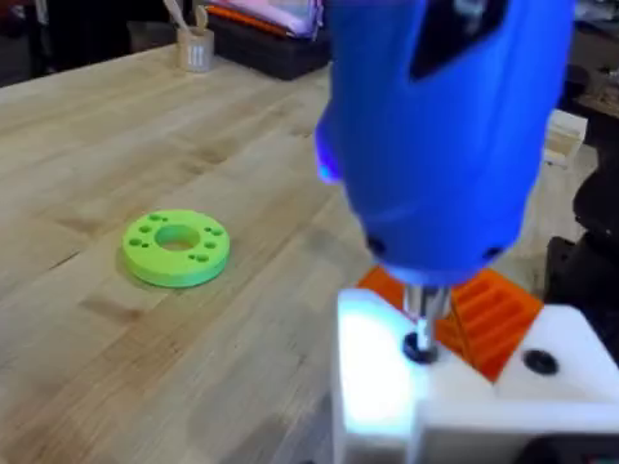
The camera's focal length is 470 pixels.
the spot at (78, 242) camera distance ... 41.6 centimeters
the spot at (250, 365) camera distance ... 34.4 centimeters
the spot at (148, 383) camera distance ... 31.9 centimeters
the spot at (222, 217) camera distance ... 48.5 centimeters
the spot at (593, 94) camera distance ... 163.9 centimeters
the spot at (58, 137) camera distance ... 55.5 centimeters
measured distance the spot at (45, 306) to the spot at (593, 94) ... 183.3 centimeters
